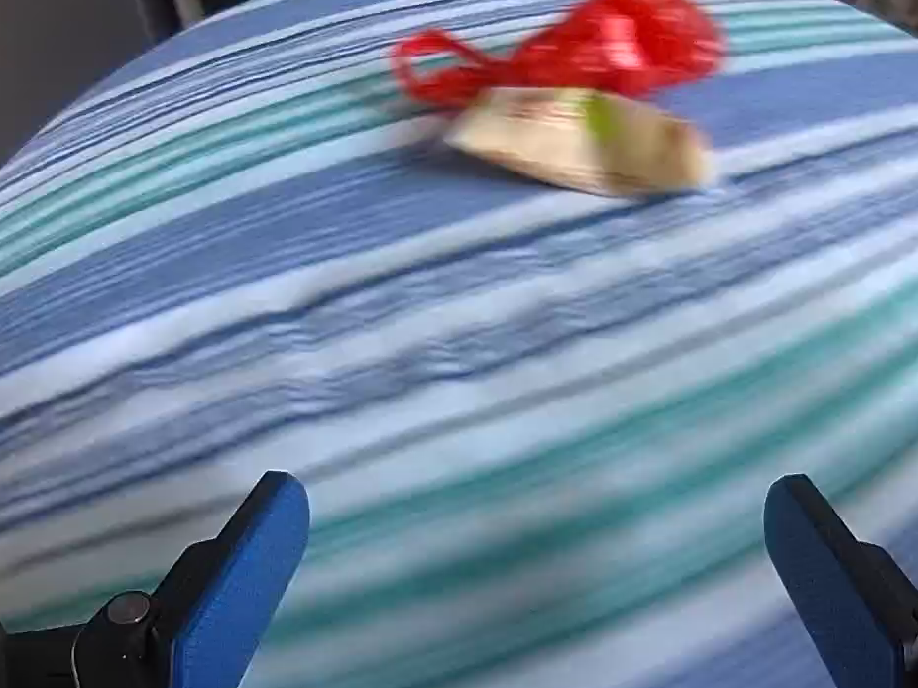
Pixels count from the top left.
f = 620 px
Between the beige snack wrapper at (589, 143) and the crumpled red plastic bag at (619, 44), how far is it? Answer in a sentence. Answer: The direct distance between the crumpled red plastic bag and the beige snack wrapper works out to 42 mm.
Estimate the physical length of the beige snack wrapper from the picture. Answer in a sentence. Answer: Physically, the beige snack wrapper is about 86 mm in length.
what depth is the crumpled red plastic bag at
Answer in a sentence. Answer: From where the picture was taken, the crumpled red plastic bag is about 207 mm away.
